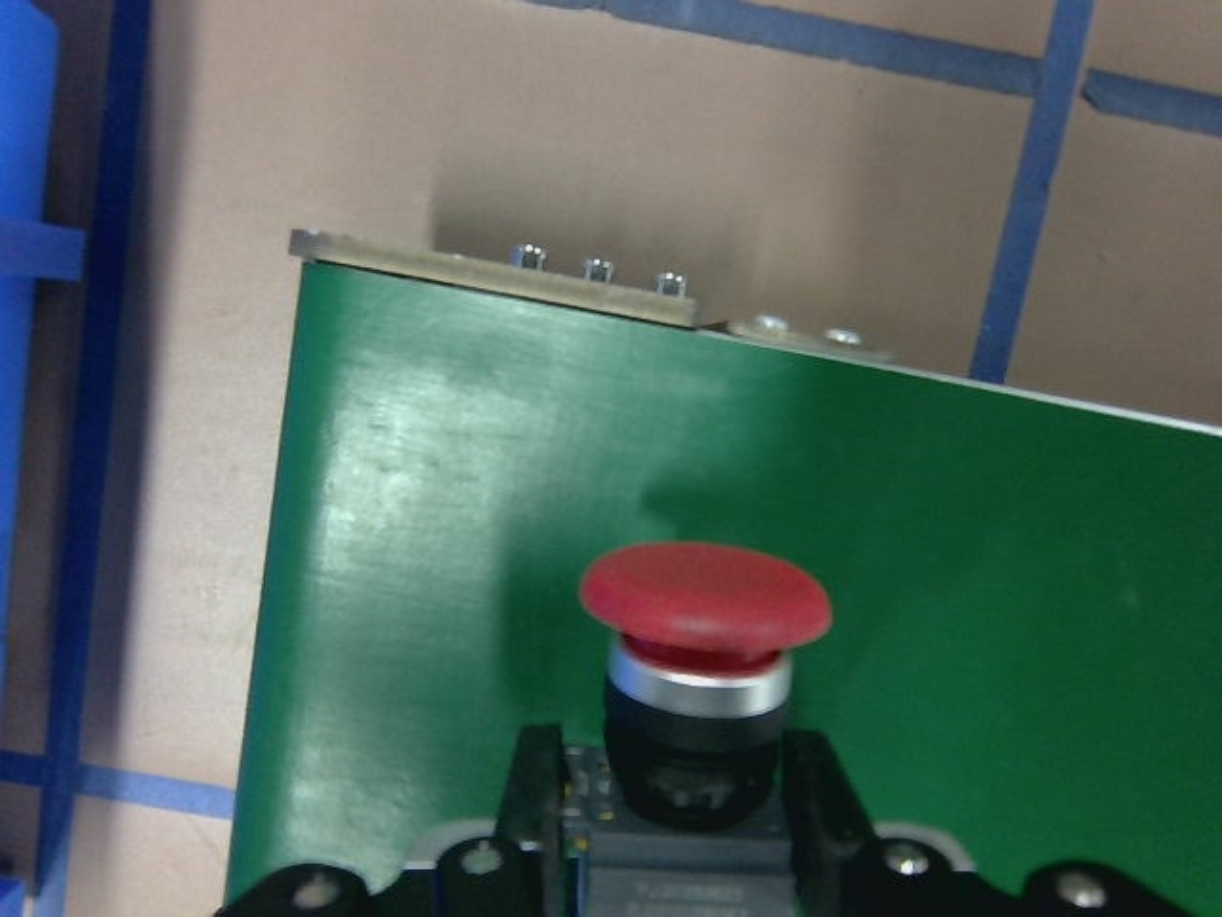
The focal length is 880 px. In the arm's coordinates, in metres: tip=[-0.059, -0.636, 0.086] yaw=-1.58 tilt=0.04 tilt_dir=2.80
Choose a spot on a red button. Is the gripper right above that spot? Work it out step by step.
Red button: at (705, 595)
Where the gripper would land: (684, 778)
Offset right in the picture ≈ 0.003 m
Offset up in the picture ≈ 0.037 m
Picture right, in the arm's axes = (cos(yaw), sin(yaw)) = (cos(-1.58), sin(-1.58)) = (-0.009, -1.000)
Picture up, in the arm's axes = (-sin(yaw), cos(yaw)) = (1.000, -0.009)
Move = offset right × picture right + offset up × picture up = 0.003 × (-0.009, -1.000) + 0.037 × (1.000, -0.009) = (0.037, -0.003) m
New position = tip + move = (-0.059, -0.636) + (0.037, -0.003) = (-0.022, -0.639) m
Length of the move = √(0.037² + (-0.003)²) = 0.037 m
Lined up (within 0.02 m)? 0.037 ≥ 0.02, so no
